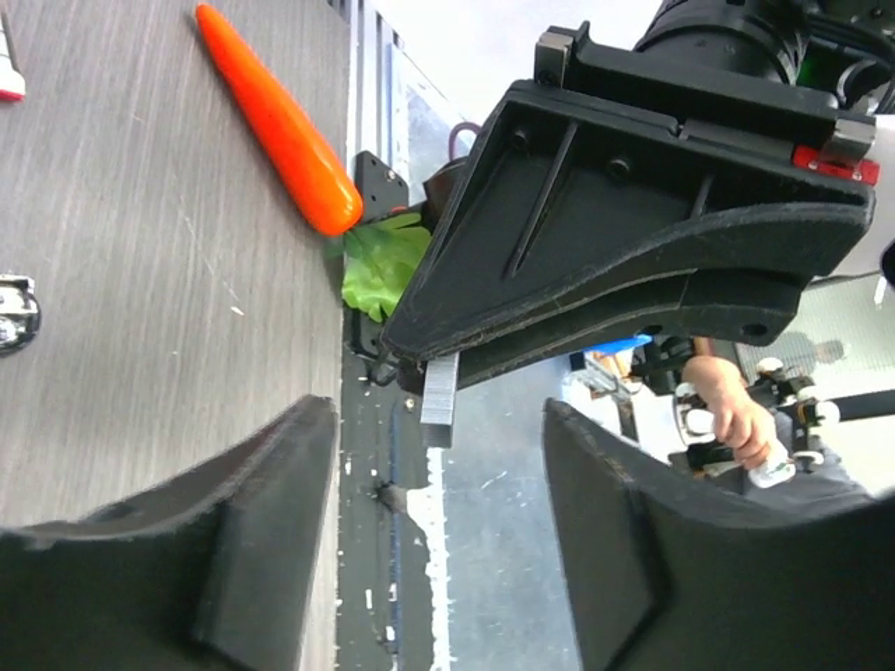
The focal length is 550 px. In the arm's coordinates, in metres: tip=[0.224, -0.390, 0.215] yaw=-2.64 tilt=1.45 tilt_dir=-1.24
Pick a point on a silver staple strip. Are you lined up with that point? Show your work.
Silver staple strip: pixel (439, 390)
Going straight down, the gripper lands at: (85, 496)
Offset right in the picture ≈ -0.008 m (measured in the arm's xy plane; from this camera angle, the point appears right of the landing spot)
Offset up in the picture ≈ 0.000 m
Picture right, in the arm's axes = (cos(yaw), sin(yaw)) = (cos(-2.64), sin(-2.64)) = (-0.877, -0.481)
Picture up, in the arm's axes = (-sin(yaw), cos(yaw)) = (0.481, -0.877)
Move = offset right × picture right + offset up × picture up = -0.008 × (-0.877, -0.481) + 0.000 × (0.481, -0.877) = (0.007, 0.004) m
New position = tip + move = (0.224, -0.390) + (0.007, 0.004) = (0.231, -0.386) m
Distance to move = √(0.007² + 0.004²) = 0.008 m
Lined up (within 0.02 m)? 0.008 < 0.02, so yes
